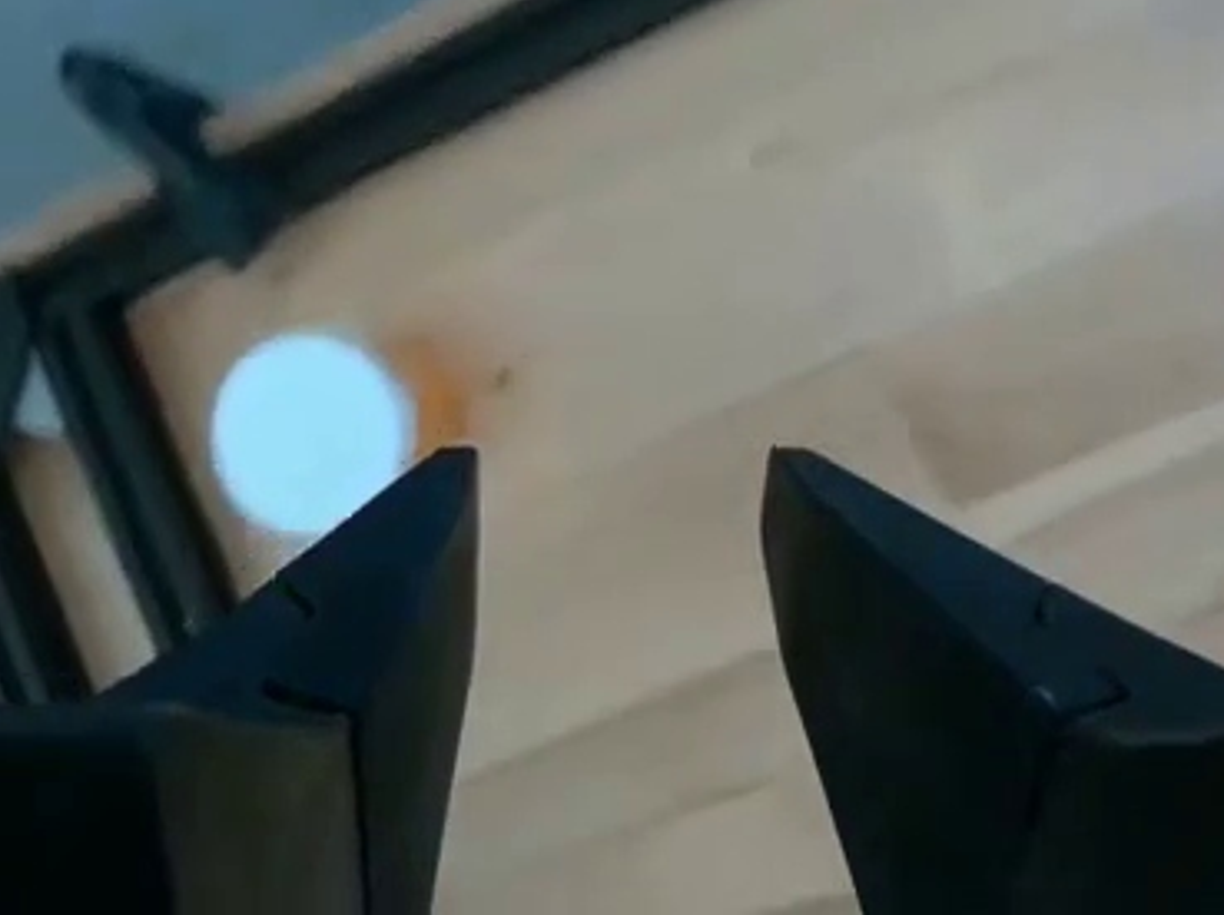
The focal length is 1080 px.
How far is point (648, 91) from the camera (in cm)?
29.3
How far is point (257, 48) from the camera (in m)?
1.199
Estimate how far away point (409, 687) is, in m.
0.073
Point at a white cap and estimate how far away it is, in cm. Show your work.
Pixel: (316, 412)
Edges: (227, 490), (383, 366)
Size in pixels = √((383 - 227)² + (490 - 366)²) = 199 px
Physical size ≈ 4.5 cm
Depth = focal length · physical size / size in pixels = 1080 · 4.5 / 199 = 24.4 cm
